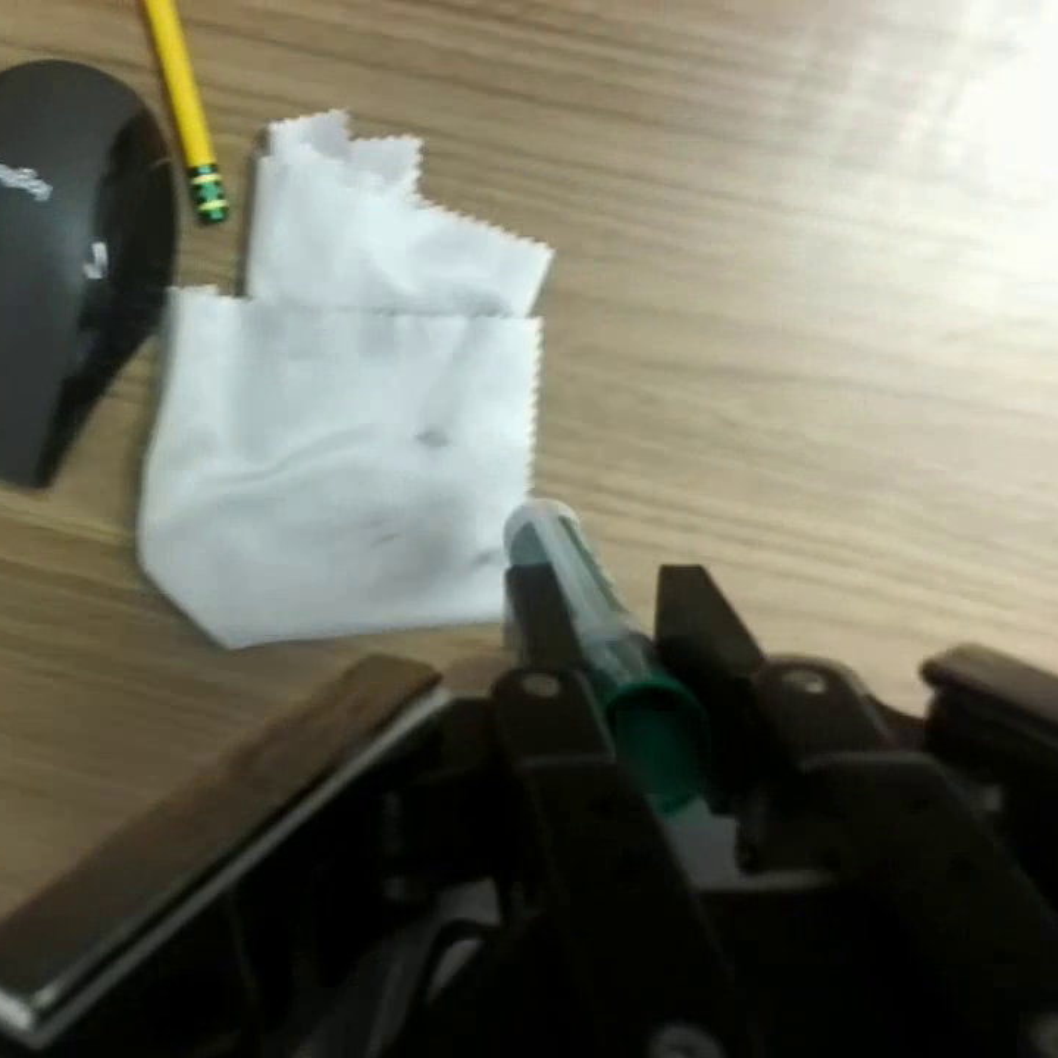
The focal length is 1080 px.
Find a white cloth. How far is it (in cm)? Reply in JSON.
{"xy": [341, 453], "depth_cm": 29.1}
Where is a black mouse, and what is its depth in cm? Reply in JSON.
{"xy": [21, 274], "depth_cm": 25.4}
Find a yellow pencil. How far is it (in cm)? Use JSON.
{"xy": [203, 196], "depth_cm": 28.3}
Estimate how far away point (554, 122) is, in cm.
27.9
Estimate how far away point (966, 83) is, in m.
0.27
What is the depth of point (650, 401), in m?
0.29
